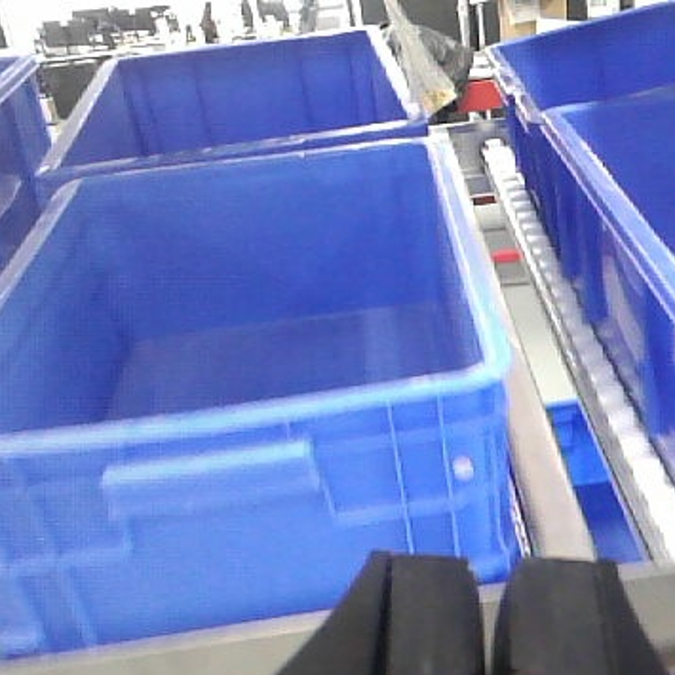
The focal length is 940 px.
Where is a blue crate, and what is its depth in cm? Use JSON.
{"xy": [212, 103], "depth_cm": 123.4}
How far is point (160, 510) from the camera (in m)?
0.49
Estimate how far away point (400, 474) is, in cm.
50.4
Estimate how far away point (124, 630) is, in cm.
54.8
